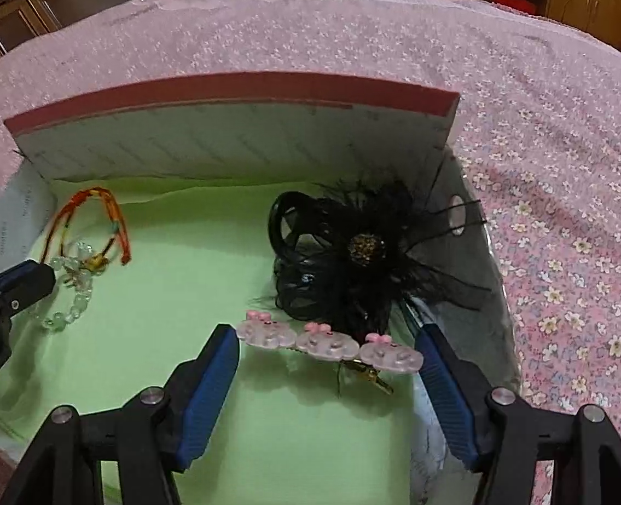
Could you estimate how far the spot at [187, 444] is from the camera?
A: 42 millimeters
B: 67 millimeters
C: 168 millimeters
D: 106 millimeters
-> B
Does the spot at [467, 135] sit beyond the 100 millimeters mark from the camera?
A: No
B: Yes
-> B
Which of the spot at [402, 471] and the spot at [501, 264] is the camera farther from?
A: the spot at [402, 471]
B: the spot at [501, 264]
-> B
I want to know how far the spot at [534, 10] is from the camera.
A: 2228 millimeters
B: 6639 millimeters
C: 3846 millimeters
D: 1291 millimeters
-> D
